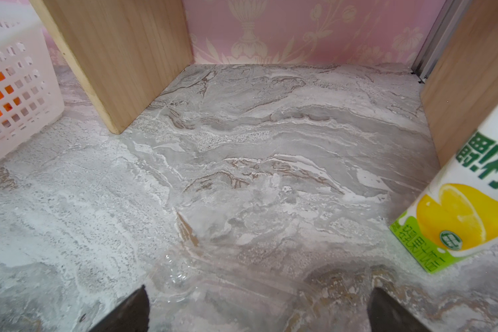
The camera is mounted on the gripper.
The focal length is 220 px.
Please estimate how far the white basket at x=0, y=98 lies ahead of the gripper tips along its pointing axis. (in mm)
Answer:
166 millimetres.
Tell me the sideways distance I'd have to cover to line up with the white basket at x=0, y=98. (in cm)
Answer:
25.7 centimetres left.
